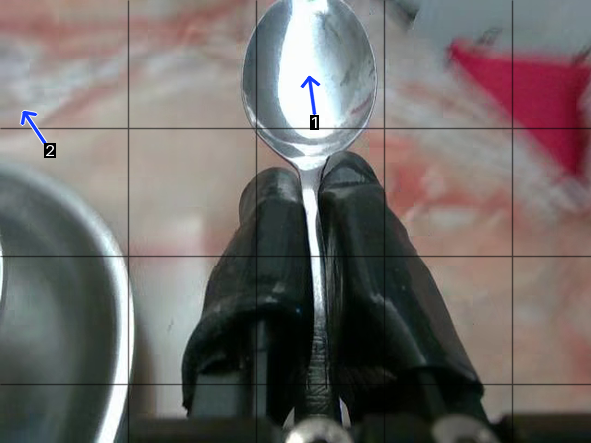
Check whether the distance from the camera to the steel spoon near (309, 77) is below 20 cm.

yes

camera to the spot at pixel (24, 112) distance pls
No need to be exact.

23 cm

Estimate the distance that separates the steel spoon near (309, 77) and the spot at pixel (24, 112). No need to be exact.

21 cm

